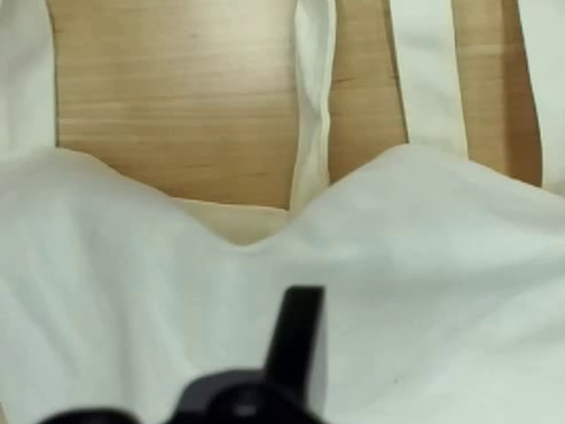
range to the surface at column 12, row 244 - 13.1 inches
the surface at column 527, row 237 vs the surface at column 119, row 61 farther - the surface at column 119, row 61
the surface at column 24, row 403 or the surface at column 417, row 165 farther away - the surface at column 24, row 403
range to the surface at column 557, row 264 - 11.6 inches
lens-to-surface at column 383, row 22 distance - 13.5 inches
